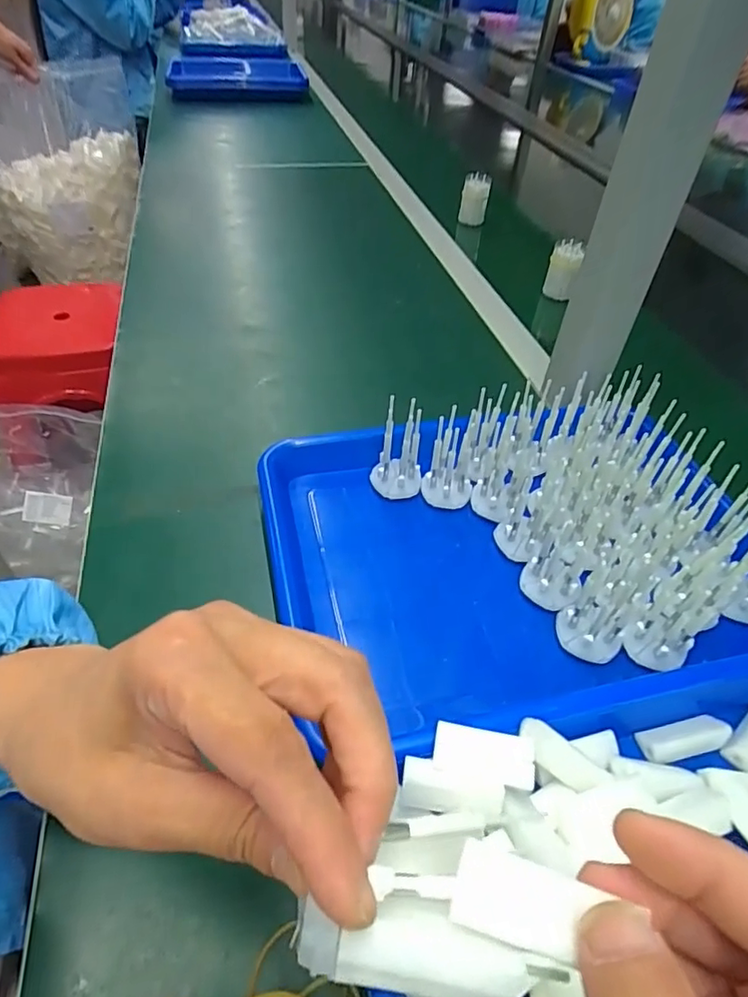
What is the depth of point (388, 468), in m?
0.397
